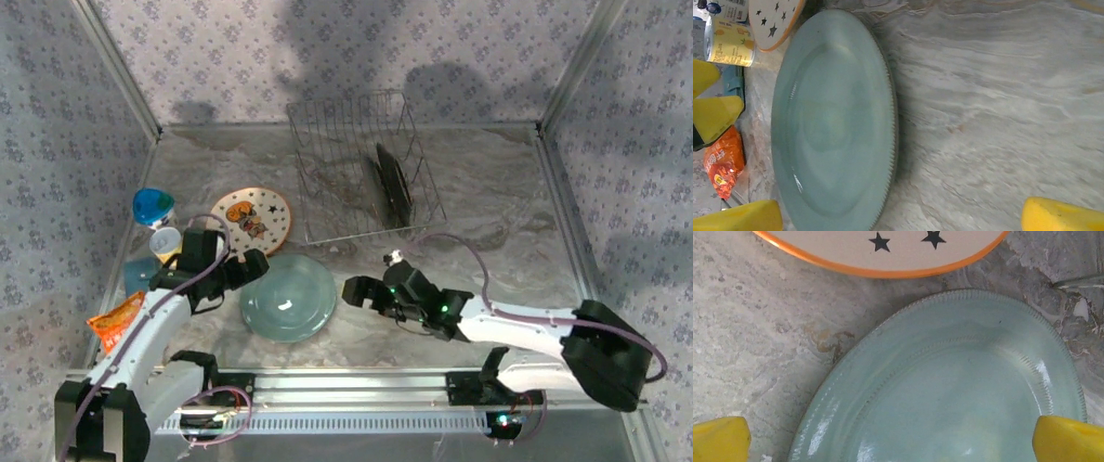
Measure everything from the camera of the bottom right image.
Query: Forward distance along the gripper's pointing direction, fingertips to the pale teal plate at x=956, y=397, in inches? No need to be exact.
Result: approx. 3 in
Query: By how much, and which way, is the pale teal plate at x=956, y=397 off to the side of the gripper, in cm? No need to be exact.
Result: 4 cm right
